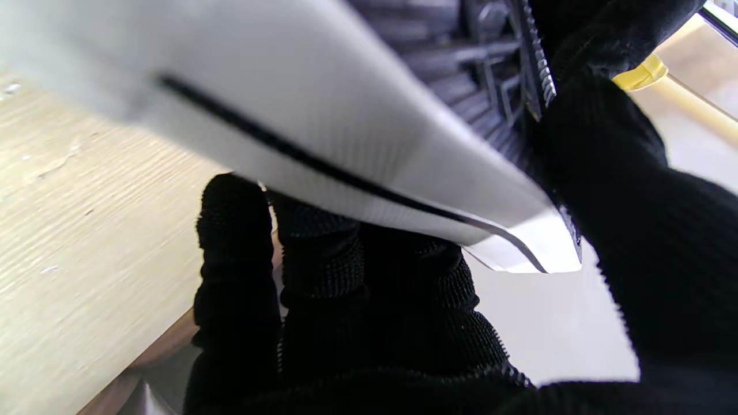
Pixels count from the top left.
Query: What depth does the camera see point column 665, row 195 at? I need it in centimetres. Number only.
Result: 5.3
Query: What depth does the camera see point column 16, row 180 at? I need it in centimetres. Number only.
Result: 13.6
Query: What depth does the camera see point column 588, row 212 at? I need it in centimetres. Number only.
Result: 6.3
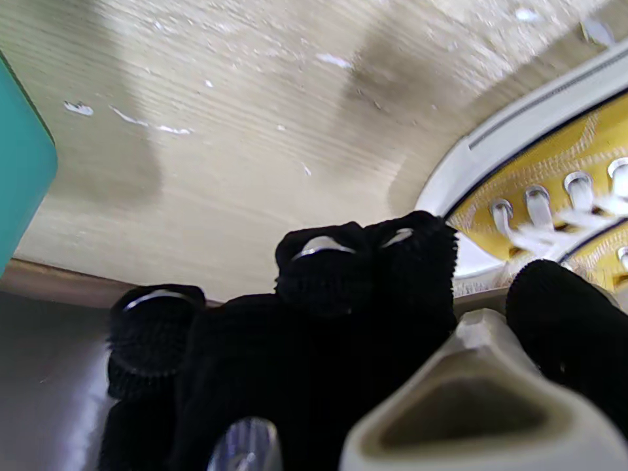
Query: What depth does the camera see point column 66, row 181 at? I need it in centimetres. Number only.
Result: 24.9
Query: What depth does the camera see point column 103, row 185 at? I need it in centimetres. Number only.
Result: 24.9
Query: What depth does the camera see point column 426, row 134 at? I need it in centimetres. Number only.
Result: 20.0
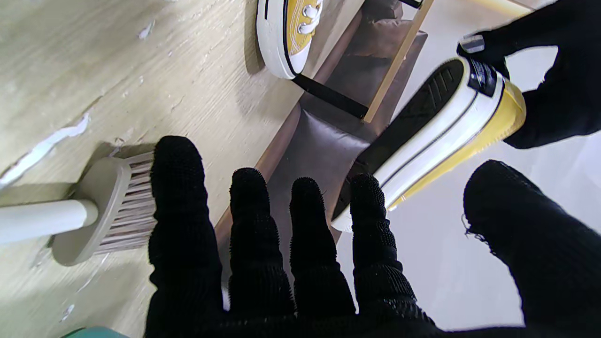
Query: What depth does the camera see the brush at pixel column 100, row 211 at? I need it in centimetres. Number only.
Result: 16.5
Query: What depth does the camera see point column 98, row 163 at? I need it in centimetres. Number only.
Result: 16.8
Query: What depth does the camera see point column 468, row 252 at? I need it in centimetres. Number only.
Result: 52.8
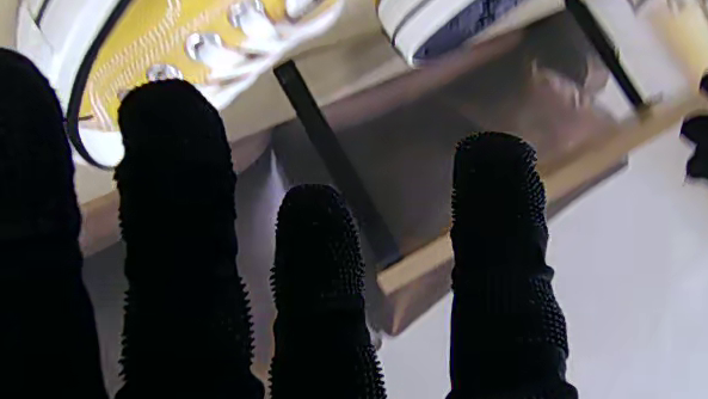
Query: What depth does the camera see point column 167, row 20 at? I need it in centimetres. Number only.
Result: 18.3
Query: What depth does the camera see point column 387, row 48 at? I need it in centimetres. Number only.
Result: 54.4
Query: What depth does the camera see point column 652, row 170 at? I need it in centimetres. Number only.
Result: 82.3
